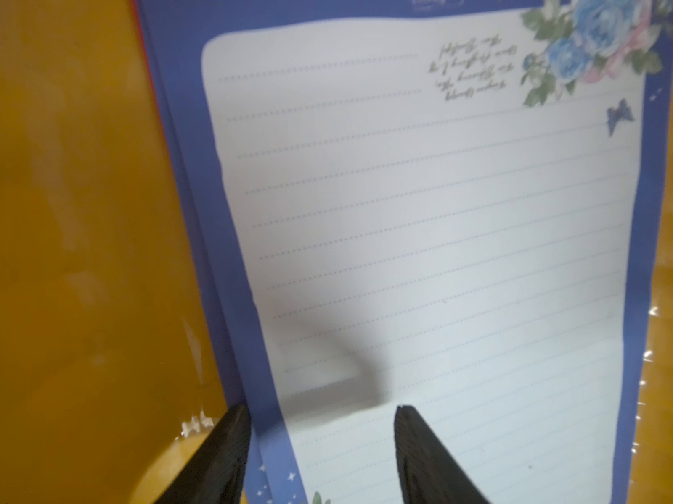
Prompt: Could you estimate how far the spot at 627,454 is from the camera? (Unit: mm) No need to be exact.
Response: 155 mm.

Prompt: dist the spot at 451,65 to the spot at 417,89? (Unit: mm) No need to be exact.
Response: 14 mm.

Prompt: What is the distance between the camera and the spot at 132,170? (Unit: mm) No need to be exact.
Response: 73 mm.

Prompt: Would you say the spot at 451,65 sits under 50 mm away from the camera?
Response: No.

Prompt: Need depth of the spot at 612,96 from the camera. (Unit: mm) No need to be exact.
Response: 111 mm.

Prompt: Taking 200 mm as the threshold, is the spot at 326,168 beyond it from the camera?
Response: No.

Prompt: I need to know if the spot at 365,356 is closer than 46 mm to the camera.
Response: No.

